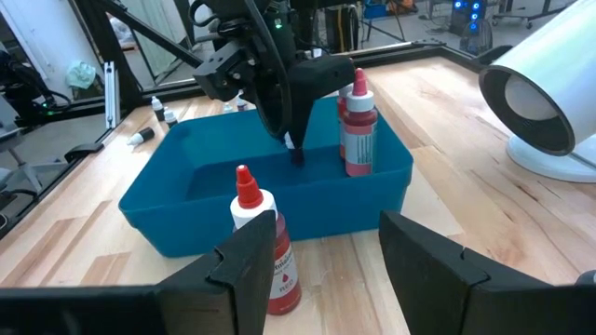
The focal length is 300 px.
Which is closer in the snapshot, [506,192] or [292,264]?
[292,264]

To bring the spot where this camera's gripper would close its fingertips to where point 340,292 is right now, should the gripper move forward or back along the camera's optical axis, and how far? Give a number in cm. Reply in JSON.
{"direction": "forward", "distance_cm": 12.6}

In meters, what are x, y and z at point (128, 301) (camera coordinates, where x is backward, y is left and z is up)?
(-0.036, 0.020, -0.016)

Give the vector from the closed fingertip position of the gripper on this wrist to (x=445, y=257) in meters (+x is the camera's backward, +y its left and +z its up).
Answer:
(0.039, -0.024, -0.002)

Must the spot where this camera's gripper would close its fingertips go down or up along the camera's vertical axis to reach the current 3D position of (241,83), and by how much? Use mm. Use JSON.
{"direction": "up", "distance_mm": 98}

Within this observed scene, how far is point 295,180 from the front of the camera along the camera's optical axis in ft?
1.197

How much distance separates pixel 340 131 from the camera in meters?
0.361

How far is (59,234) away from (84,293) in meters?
0.409

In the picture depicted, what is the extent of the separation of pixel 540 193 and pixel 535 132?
0.196ft

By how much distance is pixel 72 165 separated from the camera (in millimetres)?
504

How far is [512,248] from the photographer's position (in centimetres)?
24.4

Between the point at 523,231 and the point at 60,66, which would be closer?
the point at 523,231

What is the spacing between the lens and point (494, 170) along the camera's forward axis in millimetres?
329

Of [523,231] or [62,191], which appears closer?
[523,231]

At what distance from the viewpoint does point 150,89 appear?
73.5cm

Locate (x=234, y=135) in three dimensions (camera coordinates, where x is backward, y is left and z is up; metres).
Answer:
(-0.405, 0.084, 0.045)

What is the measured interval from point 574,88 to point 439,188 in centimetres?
13.5

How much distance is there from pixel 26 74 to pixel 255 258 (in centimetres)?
86.4

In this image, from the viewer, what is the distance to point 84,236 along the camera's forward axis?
1.113 ft

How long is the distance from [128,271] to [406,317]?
280 millimetres

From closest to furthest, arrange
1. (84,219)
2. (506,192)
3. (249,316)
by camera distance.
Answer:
(249,316), (506,192), (84,219)

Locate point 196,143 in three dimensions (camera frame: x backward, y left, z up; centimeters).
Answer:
(-41.0, 13.5, 3.4)

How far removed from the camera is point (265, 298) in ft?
0.291

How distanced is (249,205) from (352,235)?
14.0cm

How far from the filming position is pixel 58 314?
3.7 centimetres

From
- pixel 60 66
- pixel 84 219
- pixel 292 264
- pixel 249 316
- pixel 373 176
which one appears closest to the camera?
pixel 249 316

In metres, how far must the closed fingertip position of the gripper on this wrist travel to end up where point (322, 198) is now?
0.141
